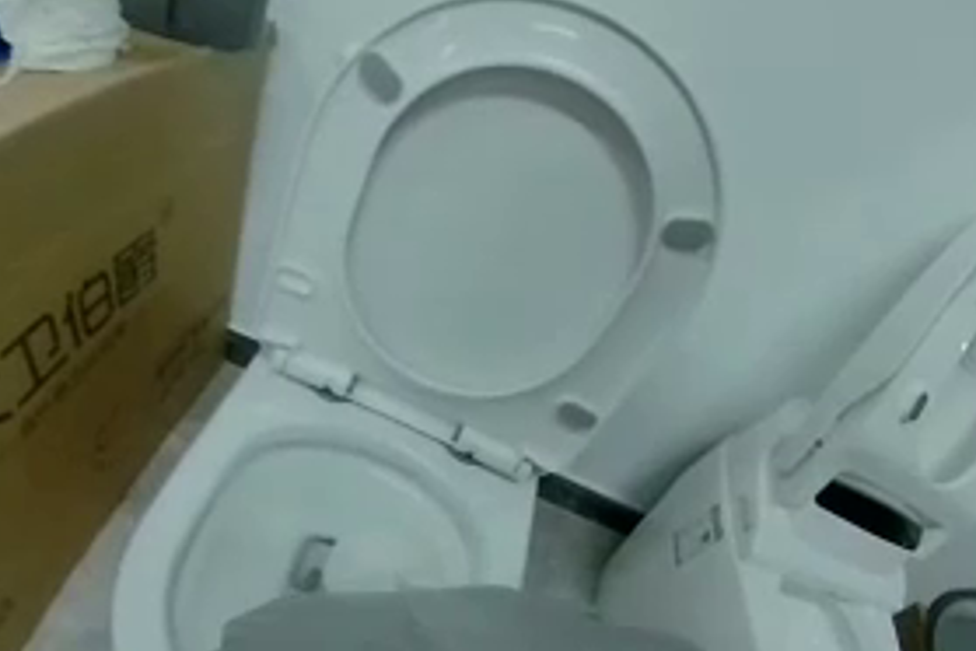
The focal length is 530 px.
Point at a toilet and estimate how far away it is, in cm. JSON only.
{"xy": [501, 218], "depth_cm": 42.5}
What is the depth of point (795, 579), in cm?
64.3
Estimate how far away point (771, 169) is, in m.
0.58
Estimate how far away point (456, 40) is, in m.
0.34
